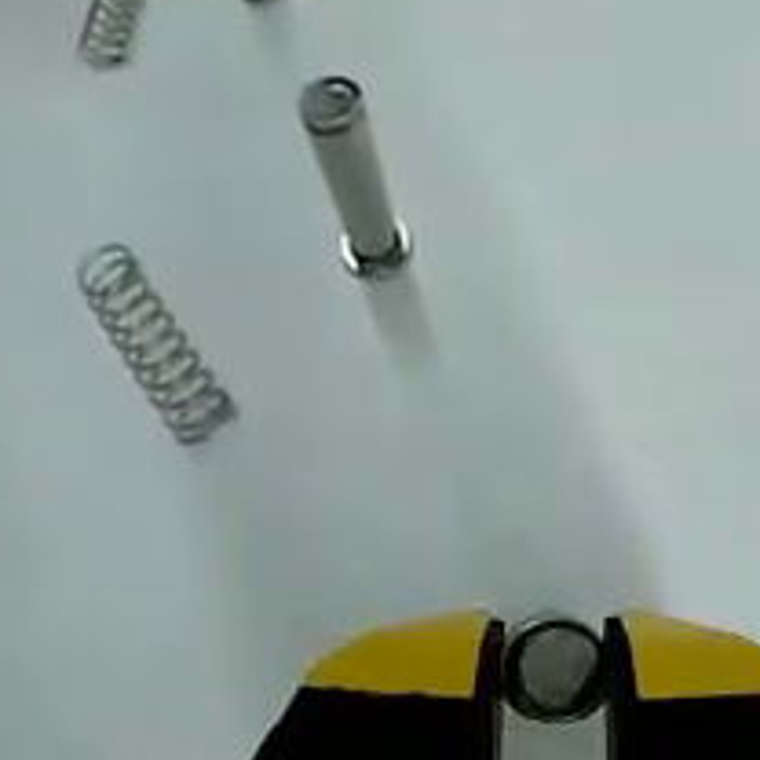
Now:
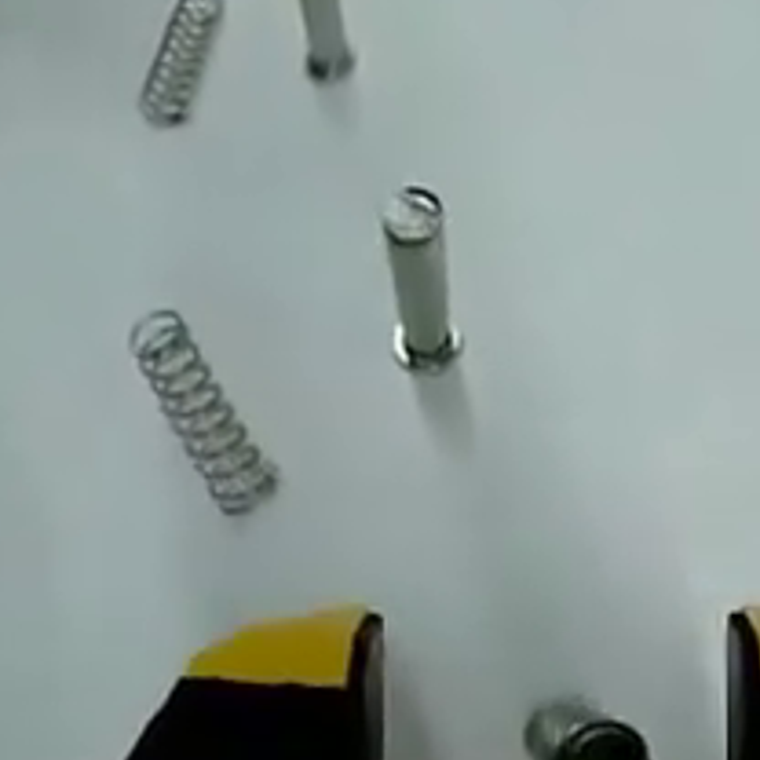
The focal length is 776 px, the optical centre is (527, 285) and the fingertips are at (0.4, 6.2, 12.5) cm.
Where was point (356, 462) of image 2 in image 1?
[311, 379]
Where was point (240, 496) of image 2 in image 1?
[196, 425]
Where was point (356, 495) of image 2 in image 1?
[313, 413]
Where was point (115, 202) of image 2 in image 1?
[62, 153]
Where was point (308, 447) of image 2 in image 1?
[263, 369]
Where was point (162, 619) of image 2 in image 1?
[132, 570]
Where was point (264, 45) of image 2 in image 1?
out of view
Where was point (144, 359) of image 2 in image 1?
[92, 296]
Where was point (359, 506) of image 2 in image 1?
[317, 425]
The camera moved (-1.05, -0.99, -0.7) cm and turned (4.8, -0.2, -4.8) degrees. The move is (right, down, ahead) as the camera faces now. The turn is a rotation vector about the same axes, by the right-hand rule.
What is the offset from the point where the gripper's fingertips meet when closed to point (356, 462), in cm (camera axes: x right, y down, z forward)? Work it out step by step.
In image 1: (311, 379)
Lens distortion: small
With the camera's turn undone = (311, 379) rotated by (-4.8, 0.2, 4.8) degrees = (301, 427)
Shift in x = 301 − 356 = -55 px
Pixels from centre = 301 − 527 = -226 px
Depth = (focal length × move right − pixels from centre × move ahead) ÷ shift = (776 × (-1.05) − (-226) × (-0.7)) ÷ (-55) = (-814.8 − 158.2) ÷ (-55) = -973 ÷ (-55) = 17.7 cm
Right of the camera ≈ -4.1 cm
Down from the camera ≈ 4.2 cm
Offset = (right, down, depth) − fingertips = (-4.1, 4.2, 17.7) − (0.4, 6.2, 12.5) = (-4.5, -2.0, 5.2) cm
Is that point where the fingertips would close? no
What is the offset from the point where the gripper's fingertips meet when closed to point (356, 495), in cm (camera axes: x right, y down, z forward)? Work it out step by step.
In image 1: (313, 413)
Lens distortion: small
With the camera's turn undone = (313, 413) rotated by (-4.8, 0.2, 4.8) degrees = (300, 462)
Shift in x = 300 − 356 = -56 px
Pixels from centre = 300 − 527 = -227 px
Depth = (focal length × move right − pixels from centre × move ahead) ÷ shift = (776 × (-1.05) − (-227) × (-0.7)) ÷ (-56) = (-814.8 − 158.9) ÷ (-56) = -973.7 ÷ (-56) = 17.4 cm
Right of the camera ≈ -4.0 cm
Down from the camera ≈ 4.9 cm
Offset = (right, down, depth) − fingertips = (-4.0, 4.9, 17.4) − (0.4, 6.2, 12.5) = (-4.4, -1.3, 4.9) cm
Is that point where the fingertips would close? no
